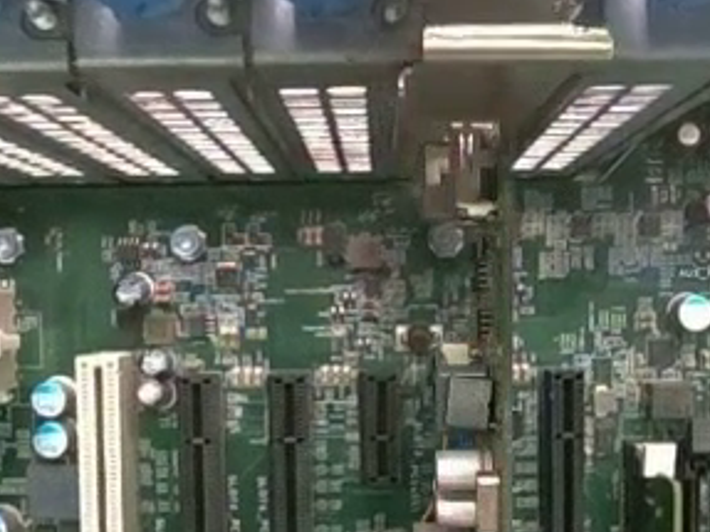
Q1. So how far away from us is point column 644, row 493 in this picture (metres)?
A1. The camera is 0.206 m from point column 644, row 493.

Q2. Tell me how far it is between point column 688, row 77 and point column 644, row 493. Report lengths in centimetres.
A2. About 11.1 cm, straight-line.

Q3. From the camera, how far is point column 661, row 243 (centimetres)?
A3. Roughly 22.2 cm.

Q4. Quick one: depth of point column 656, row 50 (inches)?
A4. Looks like 4.6 in.

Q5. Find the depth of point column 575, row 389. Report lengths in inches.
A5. I'd estimate 8.4 in.

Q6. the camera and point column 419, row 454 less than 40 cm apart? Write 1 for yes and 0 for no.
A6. 1

